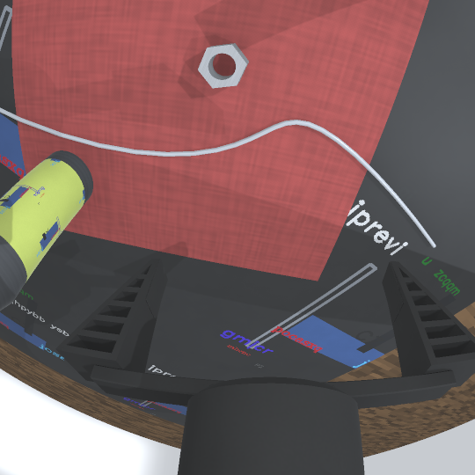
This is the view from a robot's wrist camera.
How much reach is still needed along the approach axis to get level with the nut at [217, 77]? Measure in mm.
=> Roughly 95 millimetres ahead of the tips.
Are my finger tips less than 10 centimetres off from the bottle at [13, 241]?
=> No
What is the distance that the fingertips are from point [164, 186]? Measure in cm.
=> The fingertips are 13.6 centimetres from point [164, 186].
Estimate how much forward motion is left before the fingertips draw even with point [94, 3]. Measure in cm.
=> 10.8 centimetres in the pointing direction.
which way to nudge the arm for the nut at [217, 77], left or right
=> Hmm, left.
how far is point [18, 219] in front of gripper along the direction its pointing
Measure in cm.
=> 2.1 centimetres from the fingertips.
